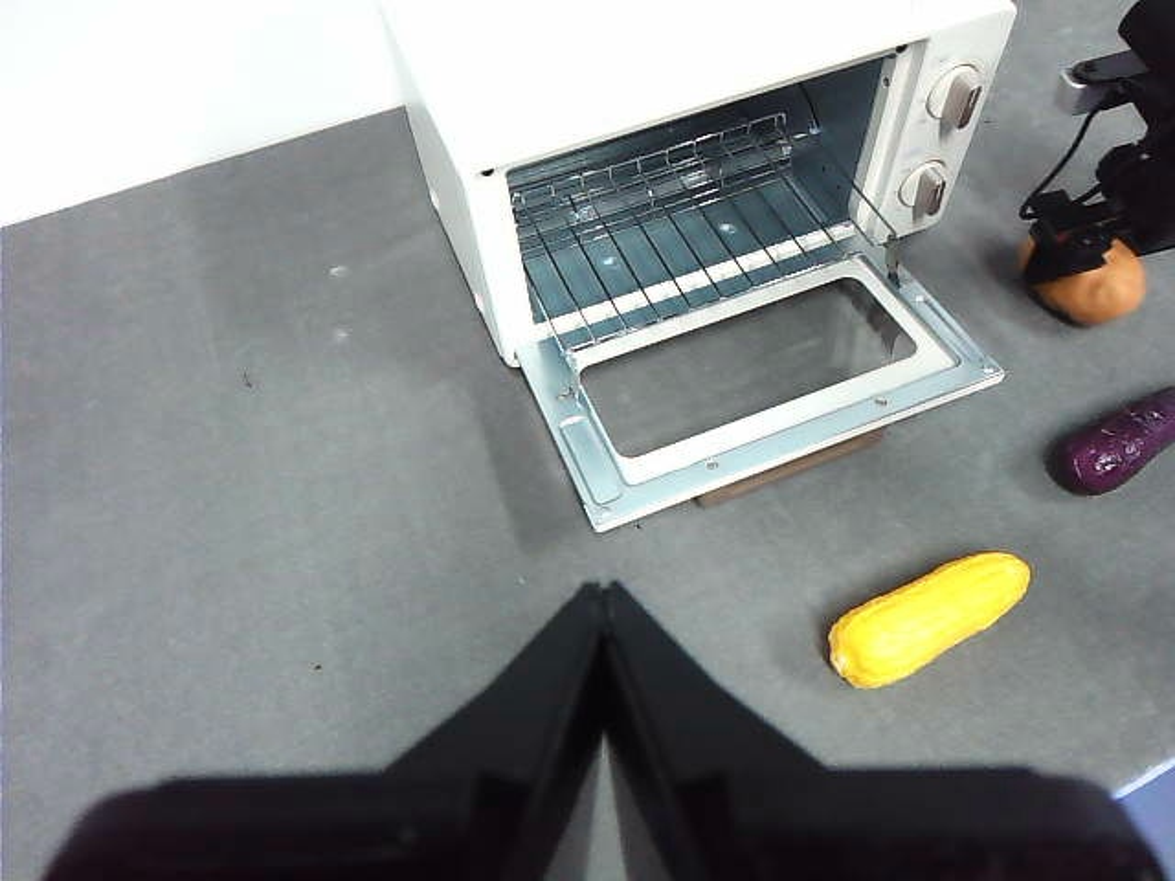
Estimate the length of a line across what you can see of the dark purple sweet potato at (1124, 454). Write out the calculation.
True size: about 4.0 cm
Opposite edges: (1106, 417), (1135, 475)
Size in the image = sqrt((1135 - 1106)^2 + (475 - 417)^2) = 65 px
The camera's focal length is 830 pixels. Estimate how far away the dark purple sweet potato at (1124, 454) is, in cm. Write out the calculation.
Depth = focal length * true size / size in the image = 830 * 4.0 / 65 = 51.1 cm
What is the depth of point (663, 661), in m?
0.101
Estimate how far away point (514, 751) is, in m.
0.081
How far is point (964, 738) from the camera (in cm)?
46.8
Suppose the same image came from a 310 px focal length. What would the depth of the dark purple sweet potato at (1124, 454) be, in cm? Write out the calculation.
Depth = focal length * true size / size in the image = 310 * 4.0 / 65 = 19.1 cm
